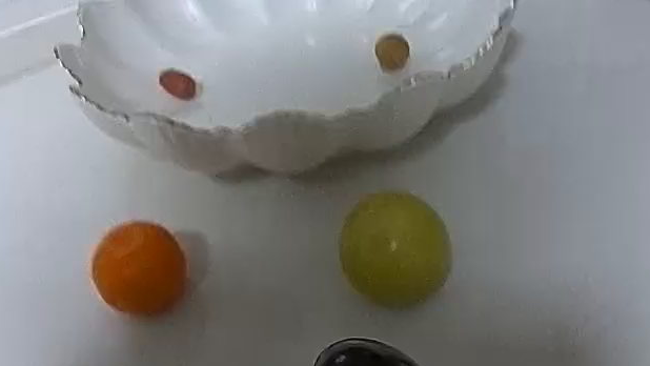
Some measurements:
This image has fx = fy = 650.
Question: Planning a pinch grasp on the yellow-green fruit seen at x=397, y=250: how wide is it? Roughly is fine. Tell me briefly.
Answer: 5 cm

